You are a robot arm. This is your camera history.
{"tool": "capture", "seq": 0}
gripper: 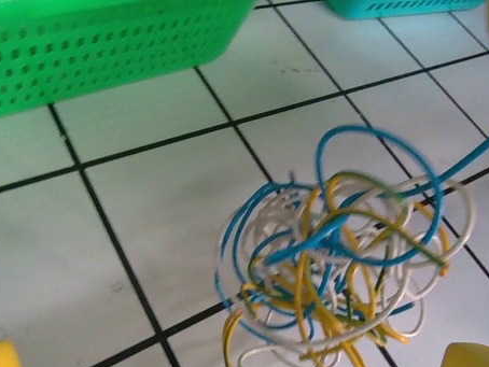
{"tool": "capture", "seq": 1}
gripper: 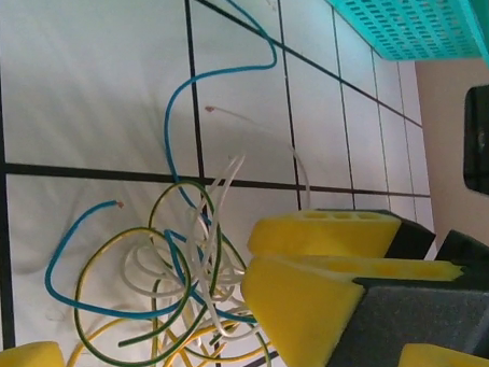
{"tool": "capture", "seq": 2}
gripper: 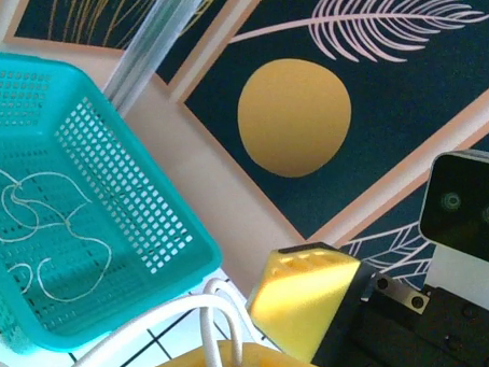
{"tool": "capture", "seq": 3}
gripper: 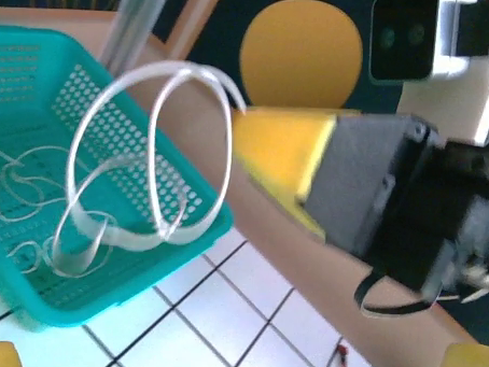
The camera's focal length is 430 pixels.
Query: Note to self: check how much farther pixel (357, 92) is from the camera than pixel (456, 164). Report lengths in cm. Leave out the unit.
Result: 40.9
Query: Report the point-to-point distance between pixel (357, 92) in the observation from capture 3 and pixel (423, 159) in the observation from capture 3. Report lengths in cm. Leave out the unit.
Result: 42.7
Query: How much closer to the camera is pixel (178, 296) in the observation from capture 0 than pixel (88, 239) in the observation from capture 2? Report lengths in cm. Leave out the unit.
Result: 32.4
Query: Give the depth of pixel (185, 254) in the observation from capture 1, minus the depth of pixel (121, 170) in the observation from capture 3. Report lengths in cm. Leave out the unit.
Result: -35.8
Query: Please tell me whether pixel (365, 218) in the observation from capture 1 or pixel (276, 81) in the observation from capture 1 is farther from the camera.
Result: pixel (276, 81) in the observation from capture 1
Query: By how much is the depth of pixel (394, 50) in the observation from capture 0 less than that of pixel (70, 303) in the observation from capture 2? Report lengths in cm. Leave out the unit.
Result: 7.4
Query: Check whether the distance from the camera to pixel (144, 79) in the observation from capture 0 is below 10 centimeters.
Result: no
